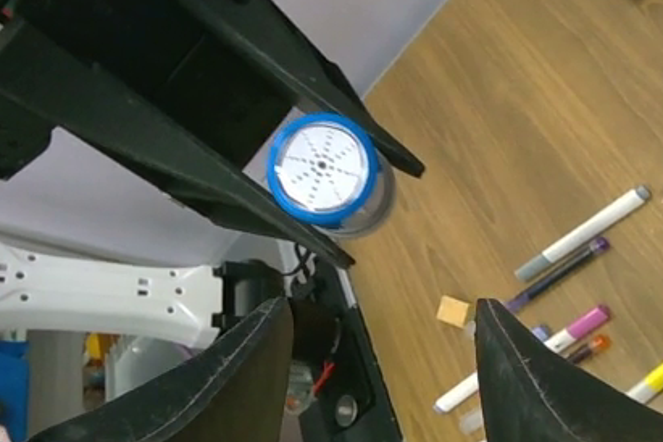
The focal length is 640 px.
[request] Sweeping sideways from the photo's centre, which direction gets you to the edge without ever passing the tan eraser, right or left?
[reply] left
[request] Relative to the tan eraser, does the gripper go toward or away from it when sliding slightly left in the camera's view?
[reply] away from
